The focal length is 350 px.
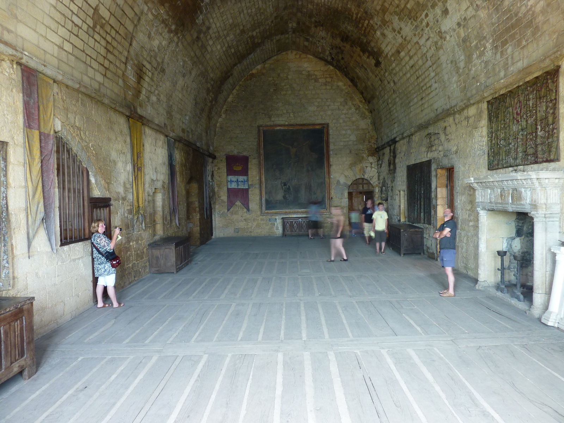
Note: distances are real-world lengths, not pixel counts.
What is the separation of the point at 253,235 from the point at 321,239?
126 inches

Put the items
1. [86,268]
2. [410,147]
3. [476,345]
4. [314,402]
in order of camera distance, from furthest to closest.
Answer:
1. [410,147]
2. [86,268]
3. [476,345]
4. [314,402]

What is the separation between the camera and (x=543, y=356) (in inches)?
146

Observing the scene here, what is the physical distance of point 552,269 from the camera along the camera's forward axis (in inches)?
189

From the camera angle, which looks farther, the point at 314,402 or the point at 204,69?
the point at 204,69

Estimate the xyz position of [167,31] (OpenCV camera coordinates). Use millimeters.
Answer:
(-2585, -4047, 7824)

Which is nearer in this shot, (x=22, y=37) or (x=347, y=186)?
(x=22, y=37)

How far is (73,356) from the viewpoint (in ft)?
13.1

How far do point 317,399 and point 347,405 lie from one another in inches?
10.1

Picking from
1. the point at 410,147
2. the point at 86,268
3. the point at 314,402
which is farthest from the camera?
the point at 410,147

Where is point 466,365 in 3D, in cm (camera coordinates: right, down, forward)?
(190, 158, 358)

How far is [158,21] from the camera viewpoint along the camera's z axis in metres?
7.34

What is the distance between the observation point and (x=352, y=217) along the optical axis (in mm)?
14914

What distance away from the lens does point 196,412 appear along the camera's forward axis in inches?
114

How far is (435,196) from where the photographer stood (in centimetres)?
896

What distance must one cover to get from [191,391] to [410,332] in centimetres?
275

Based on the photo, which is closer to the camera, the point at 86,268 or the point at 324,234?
the point at 86,268

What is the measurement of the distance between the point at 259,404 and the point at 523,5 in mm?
6471

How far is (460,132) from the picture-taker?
25.0 ft

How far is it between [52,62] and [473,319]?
6919 mm

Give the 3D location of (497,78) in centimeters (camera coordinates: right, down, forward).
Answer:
(384, -238, 620)

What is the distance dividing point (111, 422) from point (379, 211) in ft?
27.6

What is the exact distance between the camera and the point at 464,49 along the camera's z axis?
6949 millimetres
